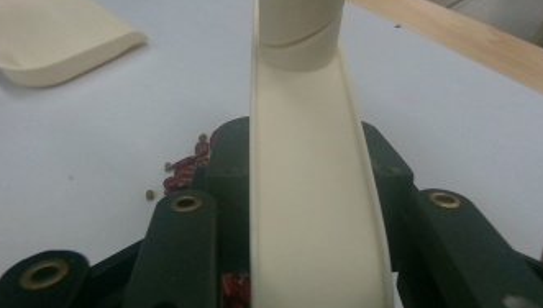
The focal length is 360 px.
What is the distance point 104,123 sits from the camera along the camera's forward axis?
0.774 feet

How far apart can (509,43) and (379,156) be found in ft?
1.097

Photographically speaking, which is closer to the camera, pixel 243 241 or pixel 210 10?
pixel 243 241

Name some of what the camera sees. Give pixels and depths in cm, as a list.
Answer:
- brush [307, 202]: 7.3 cm

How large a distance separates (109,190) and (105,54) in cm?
12.5

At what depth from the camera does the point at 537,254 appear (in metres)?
0.180

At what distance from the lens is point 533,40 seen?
1.271 meters

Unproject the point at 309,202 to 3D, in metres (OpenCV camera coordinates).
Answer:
(0.008, 0.010, 0.073)

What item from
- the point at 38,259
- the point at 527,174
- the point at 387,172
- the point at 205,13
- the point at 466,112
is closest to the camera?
the point at 38,259

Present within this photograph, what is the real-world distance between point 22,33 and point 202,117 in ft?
0.636

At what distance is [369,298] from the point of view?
0.206 ft

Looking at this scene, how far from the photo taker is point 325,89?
0.296 ft

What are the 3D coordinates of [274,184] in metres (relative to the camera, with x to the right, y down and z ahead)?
(0.001, 0.006, 0.076)

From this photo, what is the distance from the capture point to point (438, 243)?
0.204 ft

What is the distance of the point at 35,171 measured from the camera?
0.690 feet

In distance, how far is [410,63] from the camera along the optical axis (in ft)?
0.928

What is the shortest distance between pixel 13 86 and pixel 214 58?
14.9 cm

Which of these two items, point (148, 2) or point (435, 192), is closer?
point (435, 192)
